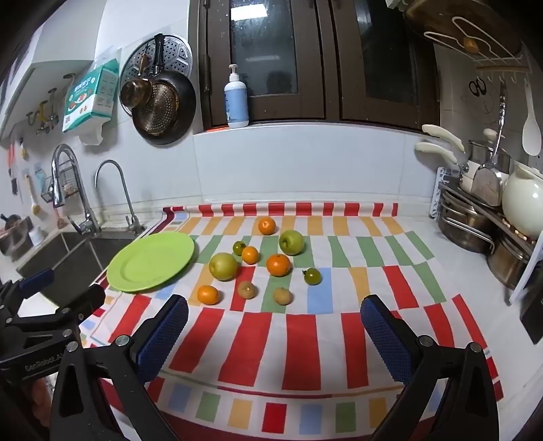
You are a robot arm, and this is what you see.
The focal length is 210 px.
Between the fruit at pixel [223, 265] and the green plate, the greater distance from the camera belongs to the green plate.
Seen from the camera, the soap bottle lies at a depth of 17.6 in.
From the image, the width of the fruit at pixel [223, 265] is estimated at 2.0 in.
